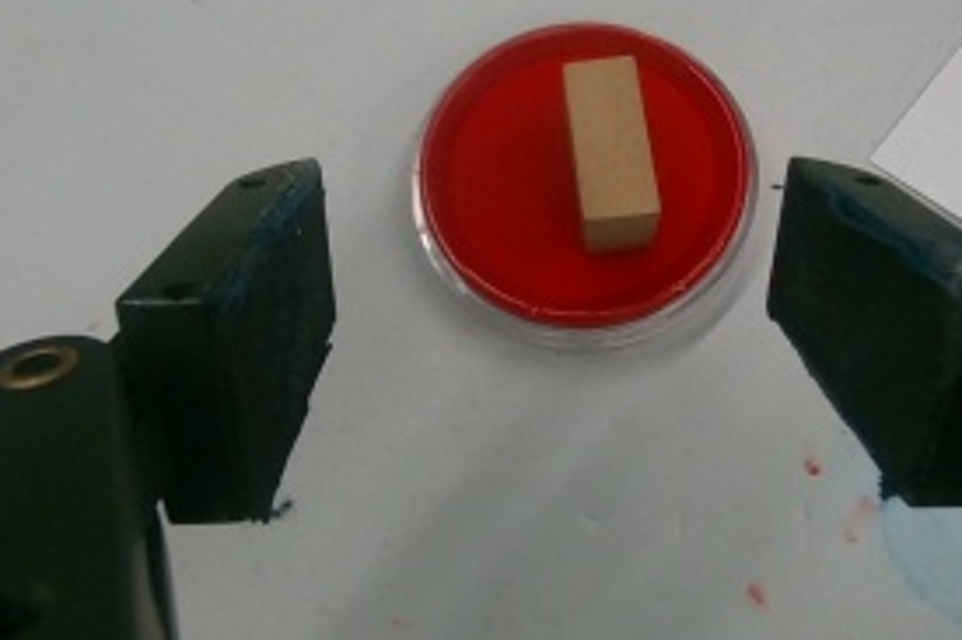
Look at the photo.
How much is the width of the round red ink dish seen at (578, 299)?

About 7.8 centimetres across.

